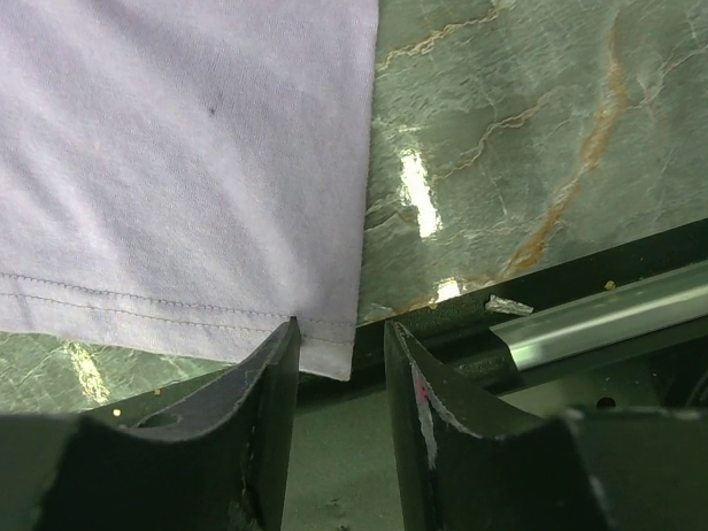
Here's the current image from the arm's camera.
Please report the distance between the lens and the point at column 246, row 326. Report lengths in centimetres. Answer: 15 centimetres
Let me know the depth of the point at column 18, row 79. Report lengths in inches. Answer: 5 inches
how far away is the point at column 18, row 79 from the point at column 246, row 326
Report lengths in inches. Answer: 4 inches
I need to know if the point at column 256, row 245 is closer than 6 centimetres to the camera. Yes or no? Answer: no
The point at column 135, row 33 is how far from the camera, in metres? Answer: 0.13 metres
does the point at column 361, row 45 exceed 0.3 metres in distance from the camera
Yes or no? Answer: no
